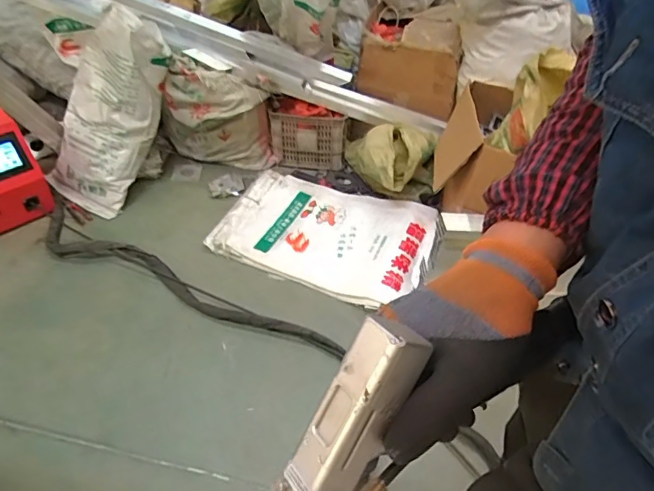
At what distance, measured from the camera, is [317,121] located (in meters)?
2.090

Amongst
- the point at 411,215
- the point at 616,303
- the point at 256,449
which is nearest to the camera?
the point at 616,303

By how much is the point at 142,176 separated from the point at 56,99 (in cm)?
77.7

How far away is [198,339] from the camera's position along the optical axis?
154.1 cm

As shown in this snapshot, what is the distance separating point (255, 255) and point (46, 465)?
867 mm

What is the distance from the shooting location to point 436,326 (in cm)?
31.3

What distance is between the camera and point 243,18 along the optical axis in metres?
2.115

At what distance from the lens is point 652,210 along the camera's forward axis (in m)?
0.250

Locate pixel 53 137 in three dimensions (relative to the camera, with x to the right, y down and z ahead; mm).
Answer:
(-1113, -440, 1995)

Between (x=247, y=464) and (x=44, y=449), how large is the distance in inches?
19.94

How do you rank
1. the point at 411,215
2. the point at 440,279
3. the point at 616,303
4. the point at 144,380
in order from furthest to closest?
the point at 411,215 → the point at 144,380 → the point at 440,279 → the point at 616,303

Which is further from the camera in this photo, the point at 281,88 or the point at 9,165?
the point at 281,88

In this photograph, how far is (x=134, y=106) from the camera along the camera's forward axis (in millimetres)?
1809

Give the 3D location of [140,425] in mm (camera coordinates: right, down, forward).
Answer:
(-499, 481, 1325)

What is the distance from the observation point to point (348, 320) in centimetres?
157.0

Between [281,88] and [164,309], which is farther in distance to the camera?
[281,88]

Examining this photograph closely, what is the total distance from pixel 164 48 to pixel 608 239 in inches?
73.72

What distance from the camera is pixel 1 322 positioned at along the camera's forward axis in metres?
1.531

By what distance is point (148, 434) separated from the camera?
1.308m

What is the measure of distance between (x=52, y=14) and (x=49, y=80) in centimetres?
47.8

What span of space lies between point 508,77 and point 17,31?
7.036 ft

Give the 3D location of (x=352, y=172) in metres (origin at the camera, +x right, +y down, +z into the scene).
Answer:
(0.112, -0.327, 2.187)
